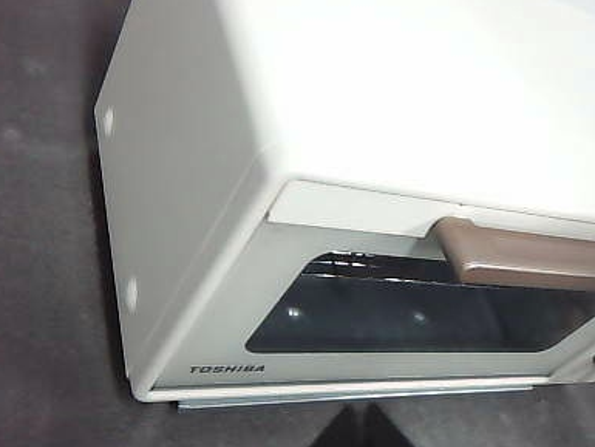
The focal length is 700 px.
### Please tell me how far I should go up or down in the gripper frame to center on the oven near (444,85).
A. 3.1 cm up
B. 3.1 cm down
A. 3.1 cm up

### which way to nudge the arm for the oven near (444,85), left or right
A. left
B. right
B. right

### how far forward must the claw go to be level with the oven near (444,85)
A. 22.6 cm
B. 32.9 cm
A. 22.6 cm

